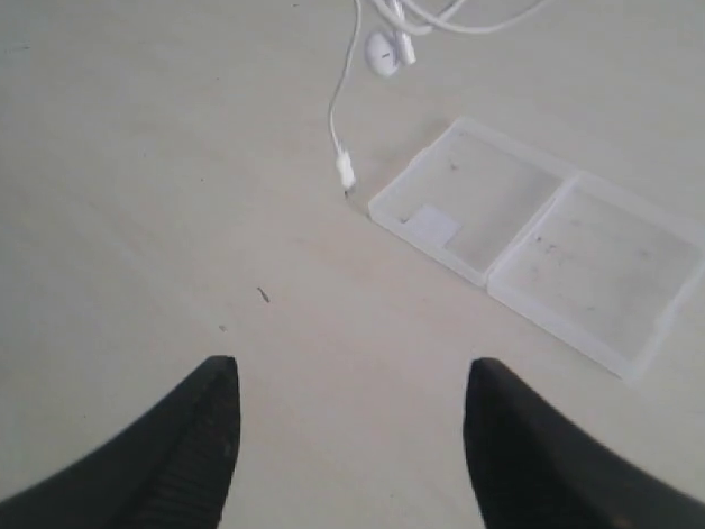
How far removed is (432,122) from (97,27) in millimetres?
354

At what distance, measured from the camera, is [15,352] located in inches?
13.71

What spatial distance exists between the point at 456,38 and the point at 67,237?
1.146 feet

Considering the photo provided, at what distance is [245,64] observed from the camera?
0.483 m

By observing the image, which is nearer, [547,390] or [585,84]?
[547,390]

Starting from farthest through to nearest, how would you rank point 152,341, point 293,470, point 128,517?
point 152,341
point 293,470
point 128,517

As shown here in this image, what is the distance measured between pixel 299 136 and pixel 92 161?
164 mm

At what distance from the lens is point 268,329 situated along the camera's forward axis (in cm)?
33.9

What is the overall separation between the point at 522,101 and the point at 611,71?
0.077 m

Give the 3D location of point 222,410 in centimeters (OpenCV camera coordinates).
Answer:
(-2.4, 2.7, 10.5)

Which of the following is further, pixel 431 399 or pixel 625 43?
pixel 625 43

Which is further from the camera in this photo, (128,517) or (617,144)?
(617,144)

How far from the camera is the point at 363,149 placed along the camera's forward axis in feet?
1.354

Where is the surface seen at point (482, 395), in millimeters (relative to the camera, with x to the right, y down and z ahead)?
(25, 25, 108)

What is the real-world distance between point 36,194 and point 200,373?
38.5 cm

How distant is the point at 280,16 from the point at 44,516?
52.7 centimetres

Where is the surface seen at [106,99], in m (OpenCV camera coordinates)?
(-0.212, -0.142, 0.475)

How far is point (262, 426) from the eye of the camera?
30.7cm

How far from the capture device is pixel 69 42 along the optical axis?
0.528 m

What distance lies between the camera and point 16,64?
20.33 inches

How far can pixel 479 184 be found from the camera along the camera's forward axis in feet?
1.257

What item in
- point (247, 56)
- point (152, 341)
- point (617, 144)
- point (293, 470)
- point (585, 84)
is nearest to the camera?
point (293, 470)

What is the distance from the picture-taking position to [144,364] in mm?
334
